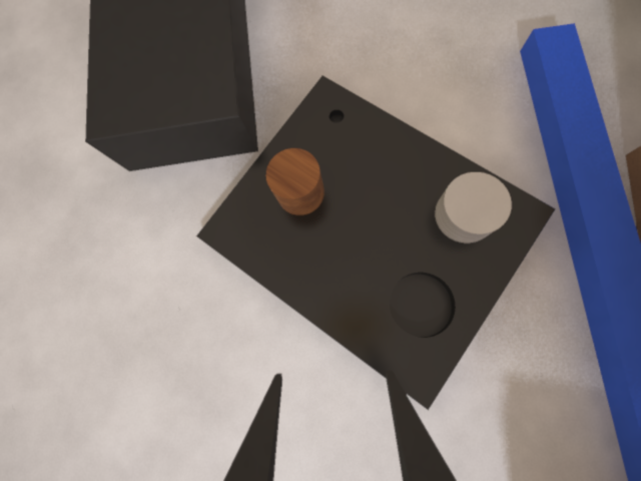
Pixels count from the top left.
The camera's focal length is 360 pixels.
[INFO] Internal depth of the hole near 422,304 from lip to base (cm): 0.8 cm
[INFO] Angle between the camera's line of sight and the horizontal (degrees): 76 deg
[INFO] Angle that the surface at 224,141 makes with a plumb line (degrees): 0 deg
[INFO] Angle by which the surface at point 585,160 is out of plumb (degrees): 90 deg
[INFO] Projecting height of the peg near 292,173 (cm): 3.0 cm
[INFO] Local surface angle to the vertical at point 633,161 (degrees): 0 deg
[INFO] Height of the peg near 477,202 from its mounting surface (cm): 2.2 cm
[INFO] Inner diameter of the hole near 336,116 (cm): 1.0 cm
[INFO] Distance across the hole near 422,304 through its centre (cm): 3.6 cm
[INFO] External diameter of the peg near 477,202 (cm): 3.4 cm
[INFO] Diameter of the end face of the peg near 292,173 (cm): 2.9 cm
